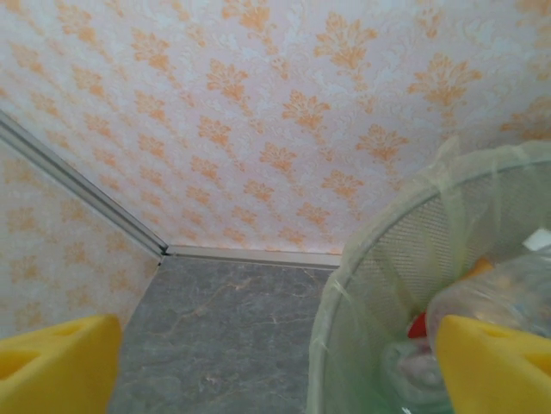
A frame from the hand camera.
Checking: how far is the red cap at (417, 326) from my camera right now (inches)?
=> 10.8 in
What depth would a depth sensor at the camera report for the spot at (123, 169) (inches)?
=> 25.1 in
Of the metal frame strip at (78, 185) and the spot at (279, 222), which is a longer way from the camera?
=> the metal frame strip at (78, 185)
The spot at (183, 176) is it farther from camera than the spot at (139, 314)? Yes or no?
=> no
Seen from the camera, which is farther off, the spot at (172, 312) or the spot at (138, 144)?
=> the spot at (172, 312)
